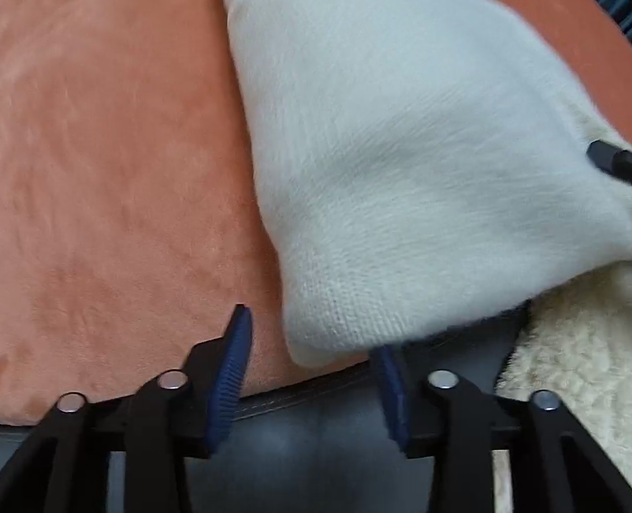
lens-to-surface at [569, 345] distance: 7.2 in
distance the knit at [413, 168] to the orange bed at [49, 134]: 7.9 in
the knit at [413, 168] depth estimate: 4.3 in
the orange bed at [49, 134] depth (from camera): 6.2 in
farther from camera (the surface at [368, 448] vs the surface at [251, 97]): the surface at [368, 448]
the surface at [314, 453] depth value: 6.3 in
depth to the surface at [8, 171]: 5.7 in
